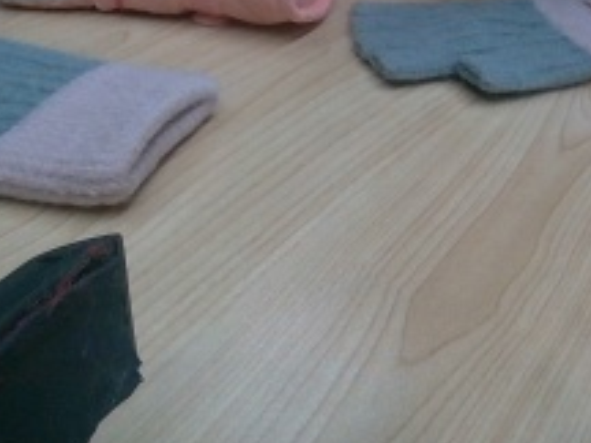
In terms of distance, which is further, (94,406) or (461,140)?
(461,140)

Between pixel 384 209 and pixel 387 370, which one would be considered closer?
pixel 387 370

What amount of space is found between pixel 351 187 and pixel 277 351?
0.250 feet

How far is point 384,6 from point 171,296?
0.23 meters

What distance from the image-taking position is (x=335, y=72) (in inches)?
11.18

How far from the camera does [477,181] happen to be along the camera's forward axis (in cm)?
21.3

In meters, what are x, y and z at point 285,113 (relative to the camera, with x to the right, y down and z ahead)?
(-0.003, -0.045, 0.254)

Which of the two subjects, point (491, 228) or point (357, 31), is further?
point (357, 31)

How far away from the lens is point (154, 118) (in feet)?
0.71

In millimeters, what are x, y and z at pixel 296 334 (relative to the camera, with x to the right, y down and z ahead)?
(1, 31, 161)

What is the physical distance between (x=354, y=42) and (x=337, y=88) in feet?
0.17

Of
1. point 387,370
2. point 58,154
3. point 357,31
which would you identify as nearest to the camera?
point 387,370

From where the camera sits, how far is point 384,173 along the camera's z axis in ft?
0.72

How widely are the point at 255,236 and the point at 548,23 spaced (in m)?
0.21

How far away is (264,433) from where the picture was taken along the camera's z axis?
0.14 meters

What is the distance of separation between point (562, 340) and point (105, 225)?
0.473 feet

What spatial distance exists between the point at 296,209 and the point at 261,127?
5.6 cm

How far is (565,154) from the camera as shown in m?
0.23

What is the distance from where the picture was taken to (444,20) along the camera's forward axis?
0.31m

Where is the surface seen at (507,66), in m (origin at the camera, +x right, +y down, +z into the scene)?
(0.096, -0.070, 0.262)

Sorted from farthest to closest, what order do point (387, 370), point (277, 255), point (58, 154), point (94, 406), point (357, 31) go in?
point (357, 31)
point (58, 154)
point (277, 255)
point (387, 370)
point (94, 406)

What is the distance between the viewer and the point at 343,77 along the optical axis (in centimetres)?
27.9

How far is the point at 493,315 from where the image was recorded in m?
0.16
